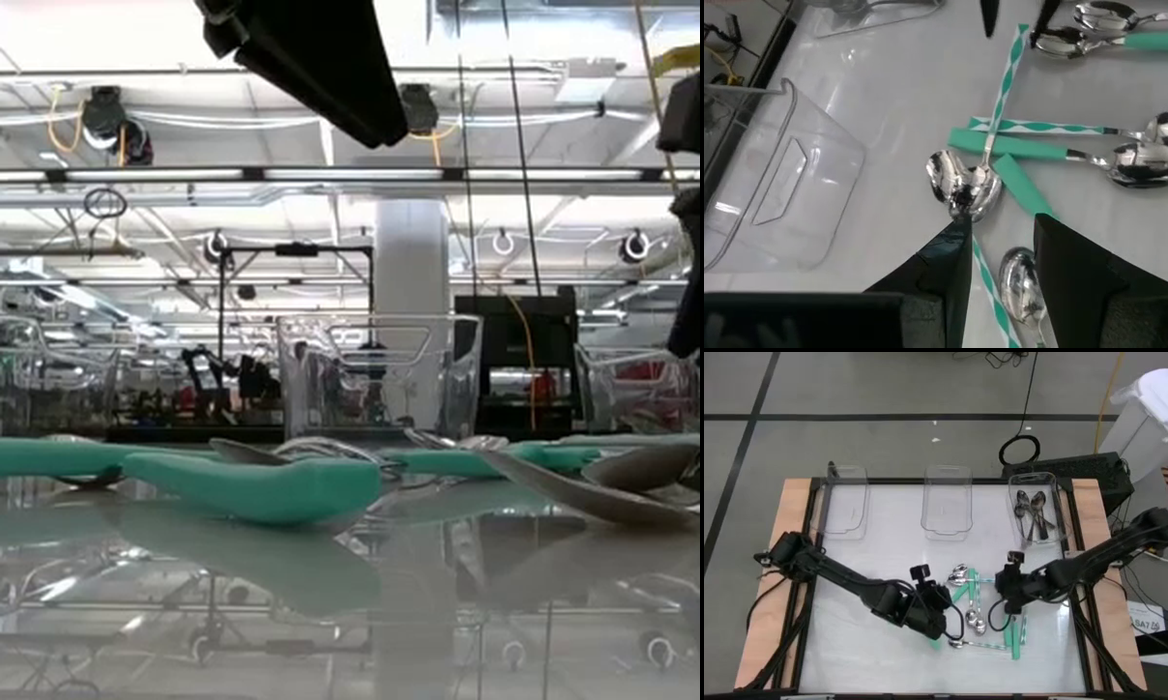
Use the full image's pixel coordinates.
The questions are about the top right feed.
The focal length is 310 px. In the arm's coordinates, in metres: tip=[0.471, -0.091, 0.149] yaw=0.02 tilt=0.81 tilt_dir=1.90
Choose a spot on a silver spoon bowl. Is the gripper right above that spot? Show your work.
Silver spoon bowl: at (1017, 280)
Going straight down, the gripper lands at: (1042, 276)
Gap right in the picture ≈ -0.018 m
Gap up in the picture ≈ -0.004 m
Picture right, in the arm's axes = (cos(yaw), sin(yaw)) = (cos(0.02), sin(0.02)) = (1.000, 0.020)
Picture up, in the arm's axes = (-sin(yaw), cos(yaw)) = (-0.020, 1.000)
Move = gap right × picture right + gap up × picture up = -0.018 × (1.000, 0.020) + (-0.004) × (-0.020, 1.000) = (-0.018, -0.004) m
Target = tip + move = (0.471, -0.091) + (-0.018, -0.004) = (0.453, -0.095) m
Length of the move = √((-0.018)² + (-0.004)²) = 0.018 m
Lined up (within 0.02 m)? 0.018 < 0.02, so yes
